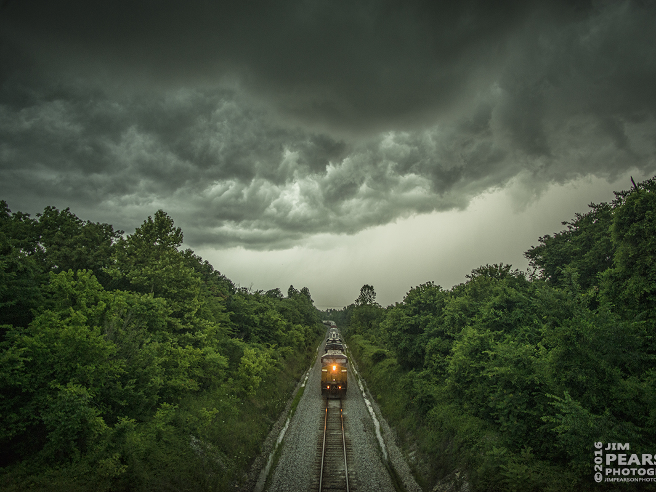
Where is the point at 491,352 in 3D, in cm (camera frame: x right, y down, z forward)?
(784, 512, 1475)

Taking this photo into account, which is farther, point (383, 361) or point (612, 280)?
point (383, 361)

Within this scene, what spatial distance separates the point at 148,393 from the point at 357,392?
20.5 metres

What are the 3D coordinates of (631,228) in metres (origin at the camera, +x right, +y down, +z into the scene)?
(12.50, -0.70, 12.60)

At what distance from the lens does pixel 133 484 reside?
10875mm

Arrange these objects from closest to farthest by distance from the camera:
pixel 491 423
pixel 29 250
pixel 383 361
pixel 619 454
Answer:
1. pixel 619 454
2. pixel 491 423
3. pixel 29 250
4. pixel 383 361

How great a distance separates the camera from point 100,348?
483 inches

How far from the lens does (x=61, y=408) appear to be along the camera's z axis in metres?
10.9

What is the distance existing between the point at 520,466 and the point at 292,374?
2917 centimetres

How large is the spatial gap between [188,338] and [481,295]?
75.6ft

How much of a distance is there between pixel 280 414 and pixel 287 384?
24.6 feet

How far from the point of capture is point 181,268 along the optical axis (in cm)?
2434

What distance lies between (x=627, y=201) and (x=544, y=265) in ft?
75.8

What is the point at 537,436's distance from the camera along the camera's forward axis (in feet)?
38.6

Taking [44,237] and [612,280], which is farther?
[44,237]

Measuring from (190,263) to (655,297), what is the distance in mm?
36116

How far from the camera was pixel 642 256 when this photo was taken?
12.2 meters

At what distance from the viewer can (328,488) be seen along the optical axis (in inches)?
536

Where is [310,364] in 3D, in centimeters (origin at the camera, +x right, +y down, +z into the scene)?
(-272, 1815, 4756)

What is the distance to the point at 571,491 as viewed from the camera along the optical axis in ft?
30.3

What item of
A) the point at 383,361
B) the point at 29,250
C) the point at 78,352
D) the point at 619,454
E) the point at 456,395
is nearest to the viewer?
the point at 619,454

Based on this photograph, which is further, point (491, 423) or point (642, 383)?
point (491, 423)

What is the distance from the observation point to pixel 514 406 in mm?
12776
